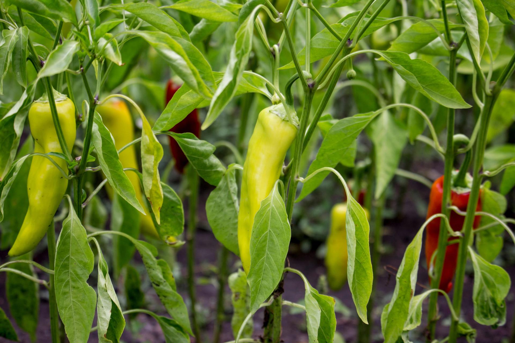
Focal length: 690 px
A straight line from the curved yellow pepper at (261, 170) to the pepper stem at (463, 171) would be 11.6 inches long.
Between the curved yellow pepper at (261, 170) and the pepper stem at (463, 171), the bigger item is the curved yellow pepper.
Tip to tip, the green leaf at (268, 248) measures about 4.2 inches.
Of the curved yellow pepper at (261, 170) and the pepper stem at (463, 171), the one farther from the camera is the pepper stem.
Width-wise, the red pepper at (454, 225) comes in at 2.4 inches.
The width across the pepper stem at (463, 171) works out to 0.3 inches.
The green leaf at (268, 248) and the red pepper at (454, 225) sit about 12.8 inches from each other.
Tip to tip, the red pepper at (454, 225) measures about 5.3 inches.
